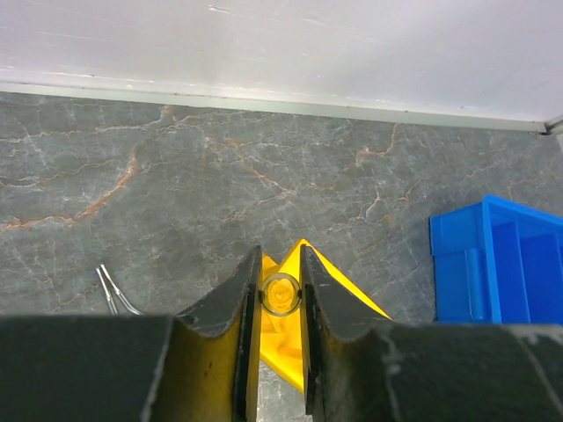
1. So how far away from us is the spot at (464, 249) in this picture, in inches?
15.5 inches
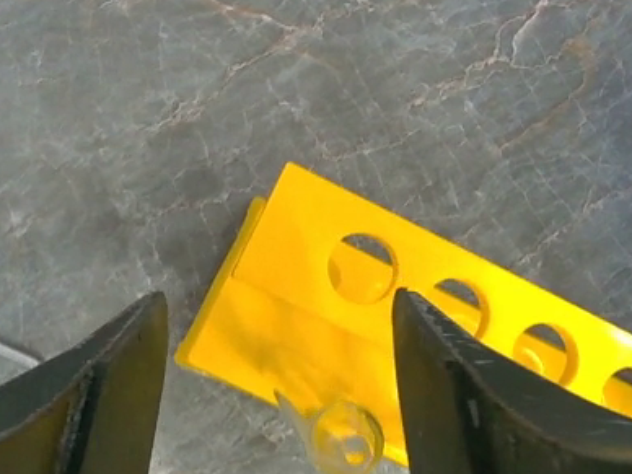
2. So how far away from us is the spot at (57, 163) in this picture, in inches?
10.6 inches
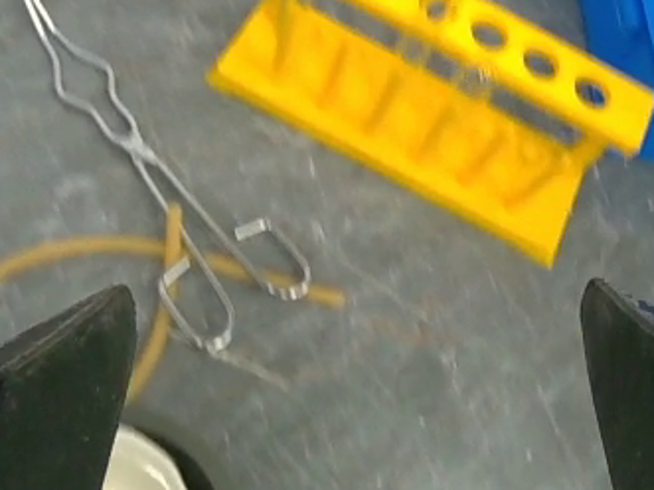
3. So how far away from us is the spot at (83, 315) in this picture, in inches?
5.0 inches
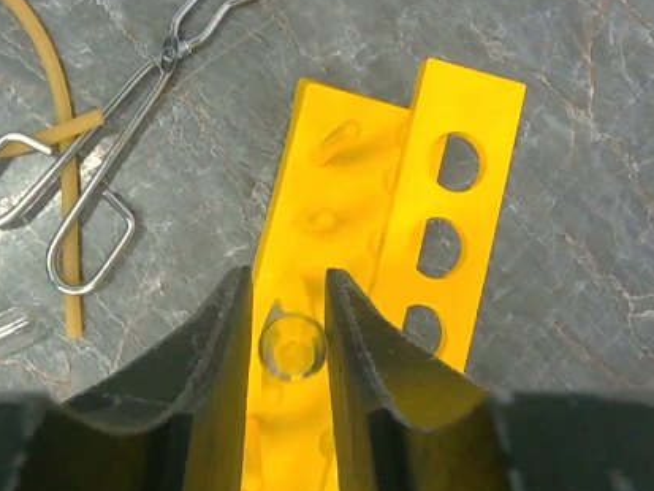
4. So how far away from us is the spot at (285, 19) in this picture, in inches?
11.9 inches
